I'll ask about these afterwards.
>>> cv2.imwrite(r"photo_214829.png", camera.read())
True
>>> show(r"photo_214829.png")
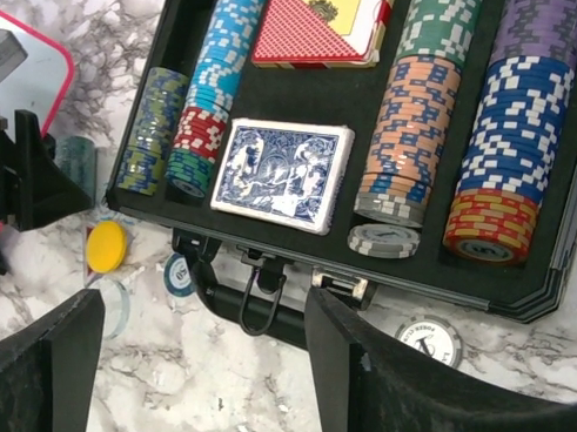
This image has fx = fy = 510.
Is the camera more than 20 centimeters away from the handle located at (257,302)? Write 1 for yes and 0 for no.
1
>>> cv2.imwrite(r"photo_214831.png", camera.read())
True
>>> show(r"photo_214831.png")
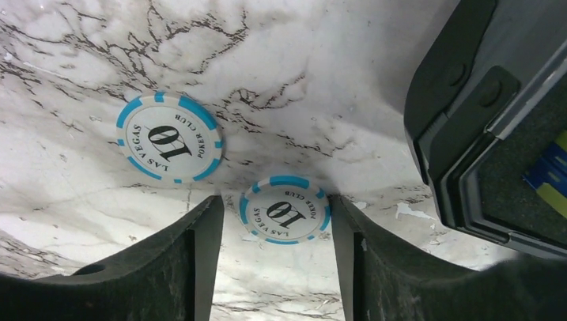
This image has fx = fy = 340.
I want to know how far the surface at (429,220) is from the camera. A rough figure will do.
Somewhere near 16 centimeters.
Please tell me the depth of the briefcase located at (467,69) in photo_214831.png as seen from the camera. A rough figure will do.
The briefcase located at (467,69) in photo_214831.png sits about 8 centimeters away.
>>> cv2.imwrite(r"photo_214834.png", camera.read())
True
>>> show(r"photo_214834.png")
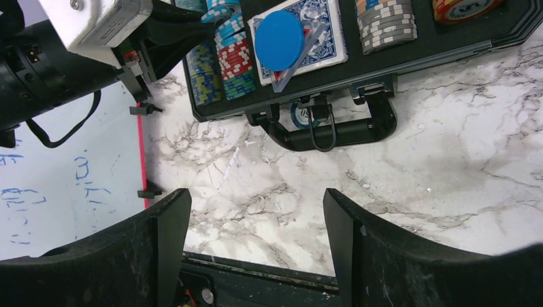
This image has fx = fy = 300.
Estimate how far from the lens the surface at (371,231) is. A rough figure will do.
9 centimeters from the camera.
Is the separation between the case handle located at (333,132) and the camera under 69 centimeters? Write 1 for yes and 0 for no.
1
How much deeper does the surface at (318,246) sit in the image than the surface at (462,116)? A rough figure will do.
By about 11 centimeters.
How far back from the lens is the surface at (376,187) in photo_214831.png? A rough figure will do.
15 centimeters, roughly.
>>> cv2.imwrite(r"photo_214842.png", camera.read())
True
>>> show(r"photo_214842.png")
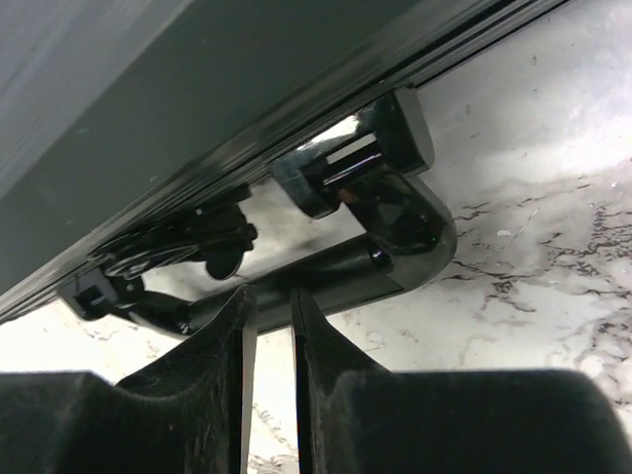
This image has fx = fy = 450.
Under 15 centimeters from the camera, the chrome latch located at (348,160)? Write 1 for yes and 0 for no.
1
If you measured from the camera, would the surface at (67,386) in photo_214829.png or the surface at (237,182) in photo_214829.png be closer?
Closer: the surface at (67,386) in photo_214829.png
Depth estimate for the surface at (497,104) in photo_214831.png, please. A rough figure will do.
7 centimeters.
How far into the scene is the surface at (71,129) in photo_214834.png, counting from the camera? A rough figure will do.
That's 47 centimeters.
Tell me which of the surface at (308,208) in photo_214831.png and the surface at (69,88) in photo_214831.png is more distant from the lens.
It would be the surface at (308,208) in photo_214831.png.
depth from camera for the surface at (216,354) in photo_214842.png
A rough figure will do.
Maybe 9 centimeters.
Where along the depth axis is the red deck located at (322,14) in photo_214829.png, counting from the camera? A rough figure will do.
Approximately 34 centimeters.
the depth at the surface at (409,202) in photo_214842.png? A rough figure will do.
That's 11 centimeters.
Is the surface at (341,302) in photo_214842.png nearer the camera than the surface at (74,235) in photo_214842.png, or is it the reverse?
The surface at (74,235) in photo_214842.png, by the look of it.
